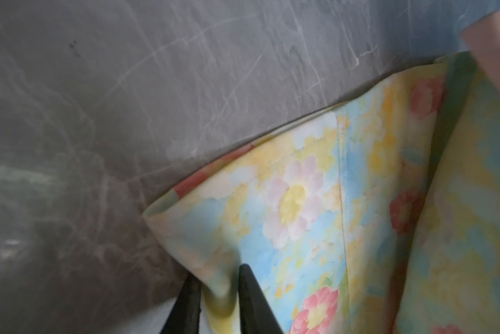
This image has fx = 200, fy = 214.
Q: What's the hand-relative offset to the cloth @ <310, 205> (inches)?
A: Estimate: 2.2 inches to the right, 0.4 inches up and 1.4 inches forward.
